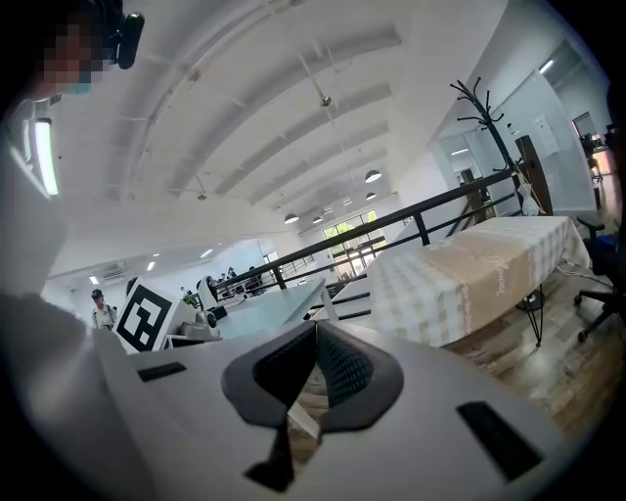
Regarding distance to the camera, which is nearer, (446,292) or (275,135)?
(446,292)

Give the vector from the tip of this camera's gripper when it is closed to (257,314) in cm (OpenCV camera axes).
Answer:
(-32.7, 32.9, 69.0)

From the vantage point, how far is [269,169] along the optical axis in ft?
13.21

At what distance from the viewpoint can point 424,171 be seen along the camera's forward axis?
325.2cm

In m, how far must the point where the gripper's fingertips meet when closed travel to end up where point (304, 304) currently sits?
0.70

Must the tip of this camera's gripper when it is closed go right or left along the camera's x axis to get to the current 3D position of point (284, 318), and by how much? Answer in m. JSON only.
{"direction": "left", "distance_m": 0.129}

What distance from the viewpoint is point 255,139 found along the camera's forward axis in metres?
2.82

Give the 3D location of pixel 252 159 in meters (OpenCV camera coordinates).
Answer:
(-1.632, -2.364, 3.402)

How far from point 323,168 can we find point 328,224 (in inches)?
102.84

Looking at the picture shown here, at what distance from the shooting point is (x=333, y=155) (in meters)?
4.29

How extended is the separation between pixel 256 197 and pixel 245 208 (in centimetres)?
59.0

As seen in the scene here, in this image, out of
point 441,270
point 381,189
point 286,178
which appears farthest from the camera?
point 381,189

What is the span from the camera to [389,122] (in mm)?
3310

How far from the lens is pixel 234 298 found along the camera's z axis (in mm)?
1340

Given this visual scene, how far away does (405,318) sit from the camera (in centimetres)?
37.5

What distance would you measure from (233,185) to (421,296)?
501.5 centimetres

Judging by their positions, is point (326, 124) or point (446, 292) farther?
point (326, 124)

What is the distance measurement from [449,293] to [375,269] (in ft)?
1.68

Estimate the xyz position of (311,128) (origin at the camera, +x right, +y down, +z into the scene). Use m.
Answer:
(-0.077, -2.923, 3.004)

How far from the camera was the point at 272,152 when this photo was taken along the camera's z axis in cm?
333.8

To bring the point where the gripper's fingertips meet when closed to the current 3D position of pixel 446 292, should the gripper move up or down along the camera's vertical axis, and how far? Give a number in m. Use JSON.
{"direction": "down", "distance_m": 0.071}

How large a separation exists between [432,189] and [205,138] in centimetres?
545.0

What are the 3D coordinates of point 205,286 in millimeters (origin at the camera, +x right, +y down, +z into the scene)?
(-1304, 441, 1518)

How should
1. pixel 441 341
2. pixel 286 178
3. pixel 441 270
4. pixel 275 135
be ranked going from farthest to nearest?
1. pixel 286 178
2. pixel 275 135
3. pixel 441 270
4. pixel 441 341

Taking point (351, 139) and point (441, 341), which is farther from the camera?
point (351, 139)

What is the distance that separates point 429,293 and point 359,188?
23.623 feet

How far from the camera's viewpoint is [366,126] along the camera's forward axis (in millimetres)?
3455
